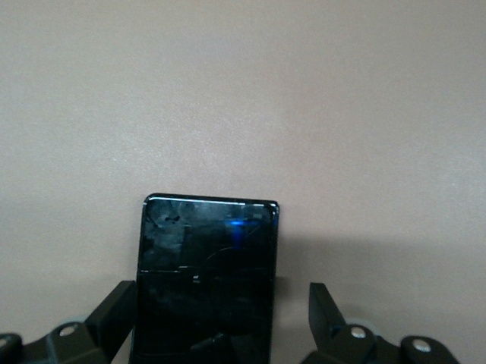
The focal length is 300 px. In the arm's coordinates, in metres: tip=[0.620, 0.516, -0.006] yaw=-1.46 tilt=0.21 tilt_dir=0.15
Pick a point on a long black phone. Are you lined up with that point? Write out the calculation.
Long black phone: at (204, 280)
Where the gripper would land: (225, 289)
Offset right in the image ≈ -0.010 m
Offset up in the image ≈ 0.008 m
Image right, in the arm's axes = (cos(yaw), sin(yaw)) = (cos(-1.46), sin(-1.46)) = (0.111, -0.994)
Image up, in the arm's axes = (-sin(yaw), cos(yaw)) = (0.994, 0.111)
Move = offset right × image right + offset up × image up = -0.010 × (0.111, -0.994) + 0.008 × (0.994, 0.111) = (0.007, 0.011) m
Target = tip + move = (0.620, 0.516) + (0.007, 0.011) = (0.627, 0.527) m
Length of the move = √(0.007² + 0.011²) = 0.013 m
Lined up (within 0.02 m)? 0.013 < 0.02, so yes
